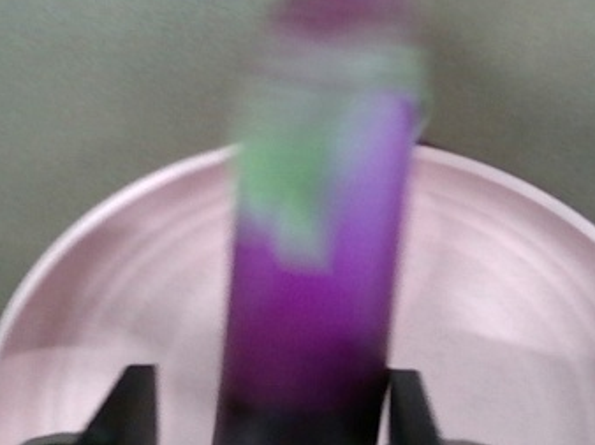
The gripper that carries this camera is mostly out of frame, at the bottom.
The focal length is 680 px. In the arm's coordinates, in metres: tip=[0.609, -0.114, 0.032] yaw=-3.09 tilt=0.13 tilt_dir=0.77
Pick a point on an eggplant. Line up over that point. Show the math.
Eggplant: at (317, 271)
Spot straight below the gripper: (270, 428)
Error right in the picture: about 0.015 m
Error up in the picture: about 0.048 m
Picture right, in the arm's axes = (cos(yaw), sin(yaw)) = (cos(-3.09), sin(-3.09)) = (-0.999, -0.052)
Picture up, in the arm's axes = (-sin(yaw), cos(yaw)) = (0.052, -0.999)
Move = error right * picture right + error up * picture up = 0.015 * (-0.999, -0.052) + 0.048 * (0.052, -0.999) = (-0.012, -0.049) m
New position = tip + move = (0.609, -0.114) + (-0.012, -0.049) = (0.597, -0.163) m
Distance to move = sqrt((-0.012)^2 + (-0.049)^2) = 0.050 m
Lined up before the move (within 0.02 m)? 0.050 >= 0.02, so no
